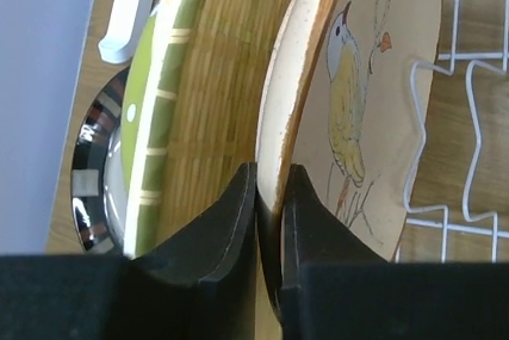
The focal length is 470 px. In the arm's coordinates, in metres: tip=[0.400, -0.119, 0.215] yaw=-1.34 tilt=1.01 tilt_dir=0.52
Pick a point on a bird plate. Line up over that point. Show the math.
Bird plate: at (361, 19)
Where the gripper would land: (406, 161)
Error right in the picture ≈ 0.020 m (as if seen from straight overhead; perspective puts the point's pixel left of the landing spot)
Error up in the picture ≈ 0.056 m
Picture right, in the arm's axes = (cos(yaw), sin(yaw)) = (cos(-1.34), sin(-1.34)) = (0.229, -0.973)
Picture up, in the arm's axes = (-sin(yaw), cos(yaw)) = (0.973, 0.229)
Move = error right * picture right + error up * picture up = 0.020 * (0.229, -0.973) + 0.056 * (0.973, 0.229) = (0.059, -0.007) m
New position = tip + move = (0.400, -0.119) + (0.059, -0.007) = (0.459, -0.126) m
Length of the move = sqrt(0.059^2 + (-0.007)^2) = 0.059 m
Lined up already (within 0.02 m)? 0.059 >= 0.02, so no
